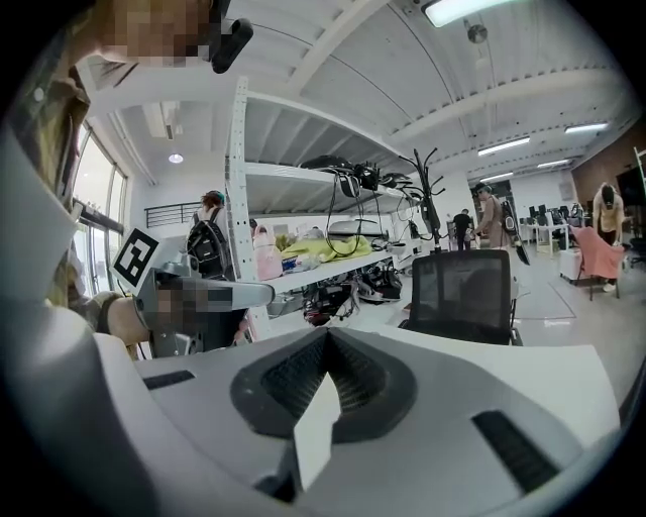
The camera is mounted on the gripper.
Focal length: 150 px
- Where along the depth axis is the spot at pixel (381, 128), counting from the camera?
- About 6.8 ft.
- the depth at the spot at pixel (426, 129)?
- About 5.9 ft.
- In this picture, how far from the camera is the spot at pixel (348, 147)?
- About 3.5 ft.
